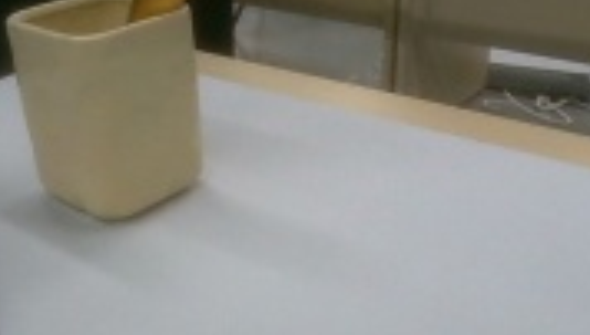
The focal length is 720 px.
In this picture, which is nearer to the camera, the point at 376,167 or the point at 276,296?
the point at 276,296

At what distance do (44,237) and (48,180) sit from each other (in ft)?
0.135

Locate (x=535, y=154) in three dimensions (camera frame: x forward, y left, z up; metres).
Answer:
(0.515, -0.167, 0.008)

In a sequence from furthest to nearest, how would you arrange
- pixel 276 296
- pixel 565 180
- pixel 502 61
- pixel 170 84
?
1. pixel 502 61
2. pixel 565 180
3. pixel 170 84
4. pixel 276 296

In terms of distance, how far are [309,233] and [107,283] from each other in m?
0.111

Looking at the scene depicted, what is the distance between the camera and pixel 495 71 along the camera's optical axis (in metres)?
2.427

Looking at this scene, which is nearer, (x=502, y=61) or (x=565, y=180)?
(x=565, y=180)

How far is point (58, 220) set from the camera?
406 mm

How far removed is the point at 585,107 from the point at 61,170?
6.967 ft

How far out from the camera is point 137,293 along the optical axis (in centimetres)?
34.7

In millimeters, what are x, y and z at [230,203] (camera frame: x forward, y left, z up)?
(423, 39, -22)

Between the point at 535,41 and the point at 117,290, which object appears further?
the point at 535,41

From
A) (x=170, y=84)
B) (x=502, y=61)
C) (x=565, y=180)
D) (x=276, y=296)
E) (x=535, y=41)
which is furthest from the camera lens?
(x=502, y=61)

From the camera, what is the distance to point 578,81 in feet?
7.732

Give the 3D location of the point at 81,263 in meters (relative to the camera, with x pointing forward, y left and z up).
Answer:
(0.368, 0.112, -0.050)

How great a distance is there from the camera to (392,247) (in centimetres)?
38.2

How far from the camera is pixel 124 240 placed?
389mm

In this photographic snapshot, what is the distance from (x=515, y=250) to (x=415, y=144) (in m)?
0.133

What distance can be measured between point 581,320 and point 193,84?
0.232 meters

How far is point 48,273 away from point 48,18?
0.149m

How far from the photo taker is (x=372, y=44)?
229.7 cm

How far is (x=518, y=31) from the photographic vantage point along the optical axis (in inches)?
67.93

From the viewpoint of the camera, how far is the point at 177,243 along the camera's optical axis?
38.5cm
